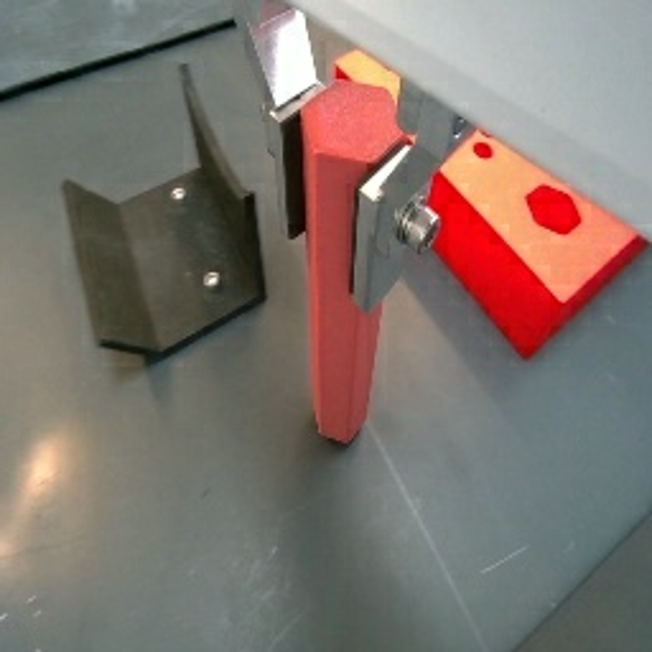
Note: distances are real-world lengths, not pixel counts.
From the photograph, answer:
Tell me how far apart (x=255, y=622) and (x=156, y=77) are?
15.41 inches

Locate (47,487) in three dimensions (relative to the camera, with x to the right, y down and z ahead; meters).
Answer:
(-0.158, 0.071, 0.228)

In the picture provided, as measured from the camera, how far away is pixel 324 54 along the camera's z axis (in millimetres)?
427

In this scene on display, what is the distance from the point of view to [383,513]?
8.84 inches

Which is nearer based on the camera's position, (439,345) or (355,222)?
(355,222)

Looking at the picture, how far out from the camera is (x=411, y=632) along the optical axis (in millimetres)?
199

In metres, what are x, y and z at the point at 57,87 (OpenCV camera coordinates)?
(-0.264, -0.180, 0.397)

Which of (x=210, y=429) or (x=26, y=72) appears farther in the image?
(x=26, y=72)

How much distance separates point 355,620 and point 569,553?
121mm

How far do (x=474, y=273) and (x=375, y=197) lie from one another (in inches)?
7.38

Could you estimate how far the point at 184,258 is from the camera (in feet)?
0.964

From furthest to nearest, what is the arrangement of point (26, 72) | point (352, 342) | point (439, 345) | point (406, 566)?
point (26, 72) → point (439, 345) → point (406, 566) → point (352, 342)

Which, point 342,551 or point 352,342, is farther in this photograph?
point 342,551

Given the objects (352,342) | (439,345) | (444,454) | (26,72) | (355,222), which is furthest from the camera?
(26,72)

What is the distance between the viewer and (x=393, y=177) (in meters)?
0.114

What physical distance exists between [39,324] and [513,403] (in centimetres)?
32.4

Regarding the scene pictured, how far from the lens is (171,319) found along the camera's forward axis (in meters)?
0.270

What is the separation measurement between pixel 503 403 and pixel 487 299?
57mm

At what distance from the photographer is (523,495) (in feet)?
0.752

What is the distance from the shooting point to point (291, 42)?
0.447ft

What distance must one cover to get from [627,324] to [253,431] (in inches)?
10.54

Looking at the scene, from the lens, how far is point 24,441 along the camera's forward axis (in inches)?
9.44

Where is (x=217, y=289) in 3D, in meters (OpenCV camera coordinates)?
(-0.071, -0.019, 0.280)
